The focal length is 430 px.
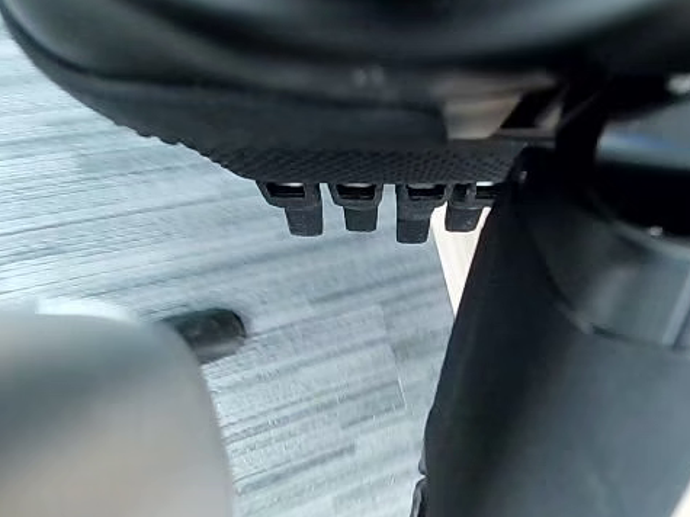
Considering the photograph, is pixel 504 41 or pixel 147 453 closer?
pixel 504 41

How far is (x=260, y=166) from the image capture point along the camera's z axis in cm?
8.9

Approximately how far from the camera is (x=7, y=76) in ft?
1.854

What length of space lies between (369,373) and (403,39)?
0.623 m

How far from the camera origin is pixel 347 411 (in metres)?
0.621

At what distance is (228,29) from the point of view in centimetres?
4.7

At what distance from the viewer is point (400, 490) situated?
0.626 m

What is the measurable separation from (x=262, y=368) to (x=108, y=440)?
1.493 feet

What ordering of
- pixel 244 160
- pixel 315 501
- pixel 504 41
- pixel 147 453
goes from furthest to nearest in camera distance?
pixel 315 501 > pixel 147 453 > pixel 244 160 > pixel 504 41

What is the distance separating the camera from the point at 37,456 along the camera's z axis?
0.128m

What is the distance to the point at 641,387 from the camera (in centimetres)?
4.6

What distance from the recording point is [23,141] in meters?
0.559

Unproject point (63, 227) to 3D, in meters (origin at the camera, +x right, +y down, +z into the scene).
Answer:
(-0.332, -0.034, 0.557)

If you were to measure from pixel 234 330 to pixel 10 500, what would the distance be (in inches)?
18.52

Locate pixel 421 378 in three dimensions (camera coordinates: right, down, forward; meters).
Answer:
(0.121, 0.187, 0.658)

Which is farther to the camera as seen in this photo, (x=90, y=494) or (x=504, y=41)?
(x=90, y=494)

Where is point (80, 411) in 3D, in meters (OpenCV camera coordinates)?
(-0.088, 0.051, 0.148)

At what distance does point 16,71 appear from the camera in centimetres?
56.8

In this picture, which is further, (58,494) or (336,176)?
(58,494)

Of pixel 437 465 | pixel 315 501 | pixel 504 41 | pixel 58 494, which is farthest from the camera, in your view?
pixel 315 501

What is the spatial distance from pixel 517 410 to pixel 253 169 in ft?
0.219

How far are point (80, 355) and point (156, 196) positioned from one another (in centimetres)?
45.9

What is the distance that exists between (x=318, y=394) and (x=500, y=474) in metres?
0.584
